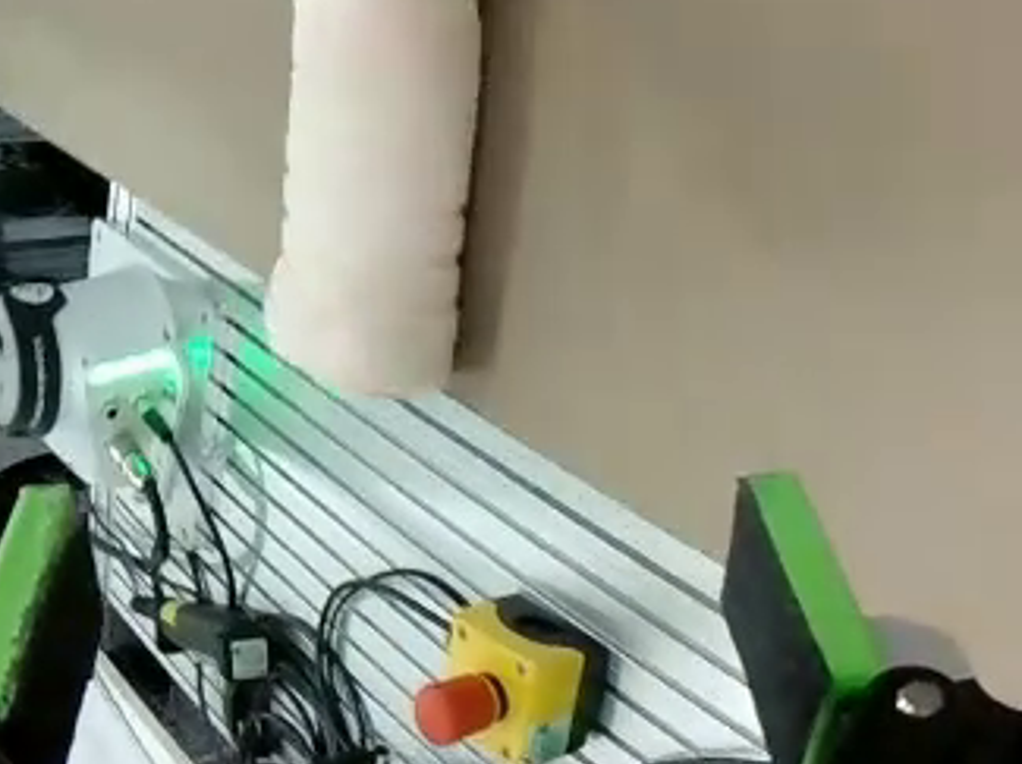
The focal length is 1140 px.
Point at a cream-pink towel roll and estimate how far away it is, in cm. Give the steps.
Location: (382, 117)
Endpoints: (287, 119), (475, 129)
Apparent span = sqrt((475 - 287)**2 + (129 - 119)**2) = 188 px
Physical span ~ 7.4 cm
Distance = focal length * physical span / apparent span = 1140 * 7.4 / 188 = 44.9 cm
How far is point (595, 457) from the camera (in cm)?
42.8
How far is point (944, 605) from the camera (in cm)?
31.6
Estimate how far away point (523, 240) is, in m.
0.450
